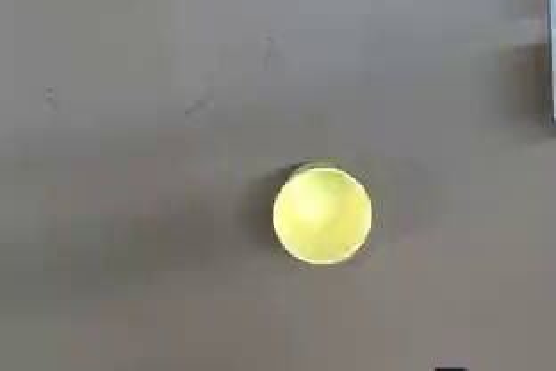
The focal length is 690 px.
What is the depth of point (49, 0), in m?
0.592
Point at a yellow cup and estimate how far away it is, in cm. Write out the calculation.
Position in the image: (321, 213)
Endpoints: (286, 180), (357, 251)
Apparent size = sqrt((357 - 286)^2 + (251 - 180)^2) = 100 px
True size: about 7.8 cm
Depth = focal length * true size / apparent size = 690 * 7.8 / 100 = 53.8 cm
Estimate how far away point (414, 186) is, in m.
0.613
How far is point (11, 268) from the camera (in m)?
0.631
